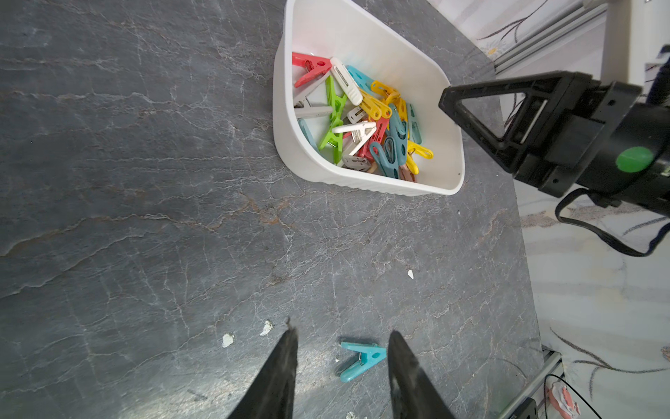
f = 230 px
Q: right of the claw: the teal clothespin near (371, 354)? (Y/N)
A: Y
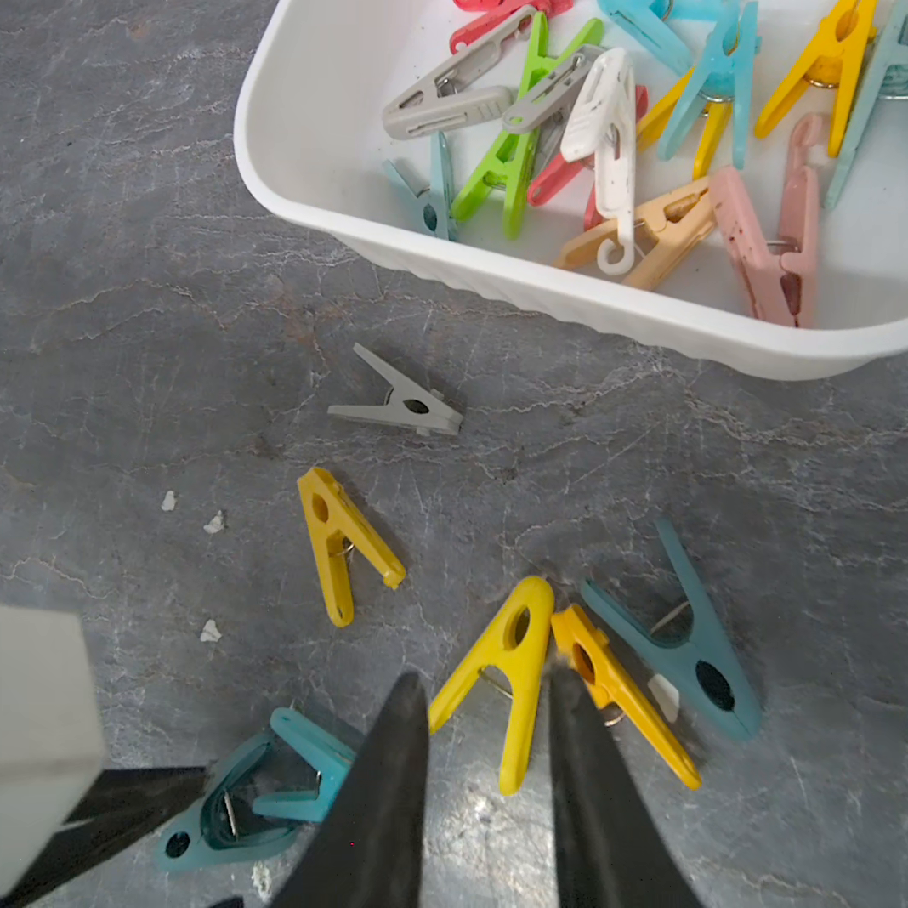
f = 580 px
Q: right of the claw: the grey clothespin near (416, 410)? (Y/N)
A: N
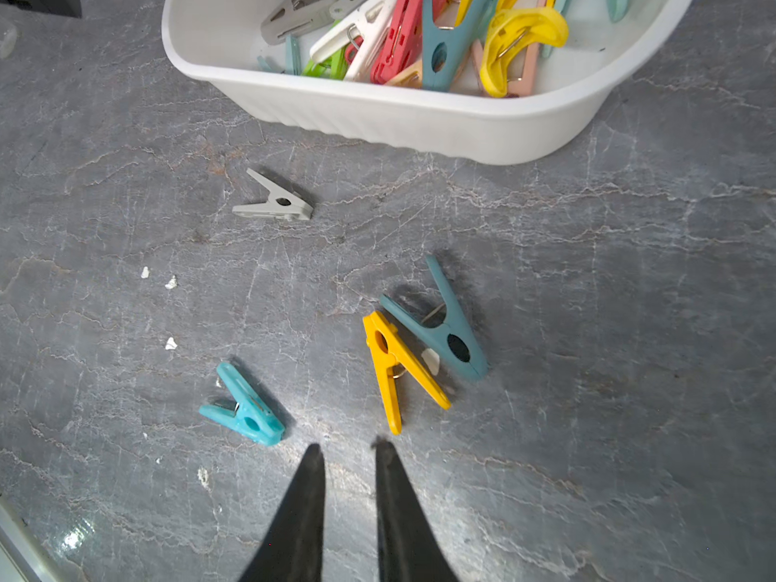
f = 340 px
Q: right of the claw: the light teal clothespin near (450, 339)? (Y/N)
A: Y
